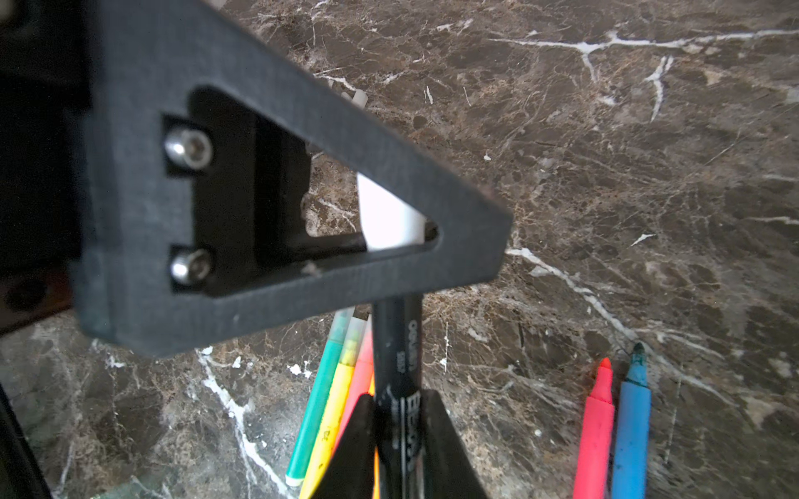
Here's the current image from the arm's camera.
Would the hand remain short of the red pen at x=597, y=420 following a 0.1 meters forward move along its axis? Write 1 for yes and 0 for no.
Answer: 0
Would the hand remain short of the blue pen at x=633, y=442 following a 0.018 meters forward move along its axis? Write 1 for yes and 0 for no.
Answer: 1
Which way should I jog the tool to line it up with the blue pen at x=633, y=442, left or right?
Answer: Right for the blue pen at x=633, y=442.
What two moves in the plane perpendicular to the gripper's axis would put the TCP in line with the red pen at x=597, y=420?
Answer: Go 12.1 centimeters to the right and 7.6 centimeters down.
